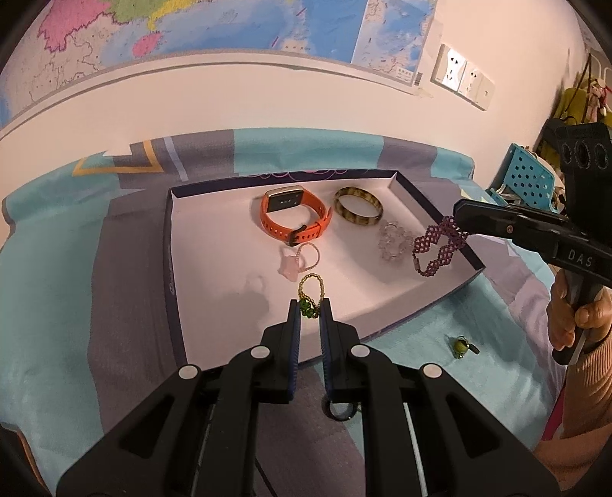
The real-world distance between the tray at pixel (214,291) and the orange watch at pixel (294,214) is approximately 11.9 cm.
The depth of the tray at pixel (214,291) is 16.8 cm.
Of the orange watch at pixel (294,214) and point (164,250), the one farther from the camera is the orange watch at pixel (294,214).
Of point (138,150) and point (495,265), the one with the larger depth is point (495,265).
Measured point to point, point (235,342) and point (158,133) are 27.3 cm apart.
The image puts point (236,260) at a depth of 19.2 cm.
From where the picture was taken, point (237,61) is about 21.2 cm away.
